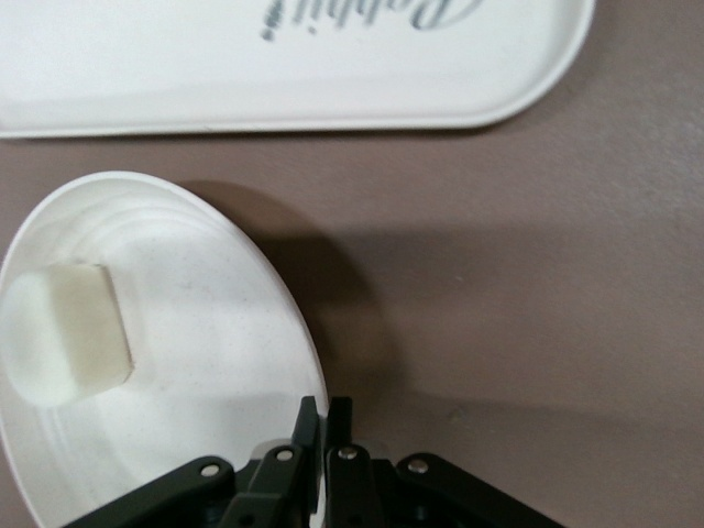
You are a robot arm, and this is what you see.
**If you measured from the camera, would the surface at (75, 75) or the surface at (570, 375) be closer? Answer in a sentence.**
Of the surface at (75, 75) and the surface at (570, 375), the one in front from the camera's view is the surface at (570, 375).

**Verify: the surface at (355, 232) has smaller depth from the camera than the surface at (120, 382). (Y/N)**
Y.

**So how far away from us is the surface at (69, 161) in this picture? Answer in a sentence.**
In camera coordinates, the surface at (69, 161) has a depth of 211 millimetres.

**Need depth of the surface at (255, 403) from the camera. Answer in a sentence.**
By my estimate, the surface at (255, 403) is 179 millimetres from the camera.

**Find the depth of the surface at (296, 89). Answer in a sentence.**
Seen from the camera, the surface at (296, 89) lies at a depth of 159 millimetres.

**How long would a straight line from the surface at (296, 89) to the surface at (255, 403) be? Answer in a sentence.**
The segment joining the surface at (296, 89) and the surface at (255, 403) has a length of 127 millimetres.

